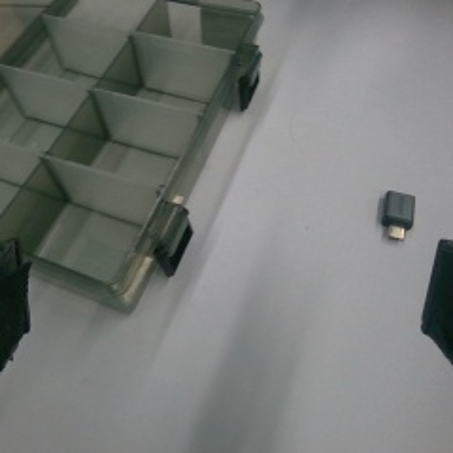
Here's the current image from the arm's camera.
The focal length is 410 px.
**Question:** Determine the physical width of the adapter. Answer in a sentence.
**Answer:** The span of the adapter from edge to edge is 1.7 centimeters.

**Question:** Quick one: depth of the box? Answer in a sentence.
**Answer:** The distance between the lens and the box is 20.4 centimeters.

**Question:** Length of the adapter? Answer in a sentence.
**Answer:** The length of the adapter is about 2.5 centimeters.

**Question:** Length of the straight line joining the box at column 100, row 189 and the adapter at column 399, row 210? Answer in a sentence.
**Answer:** The real-world distance between the box and the adapter is approximately 15.3 centimeters.

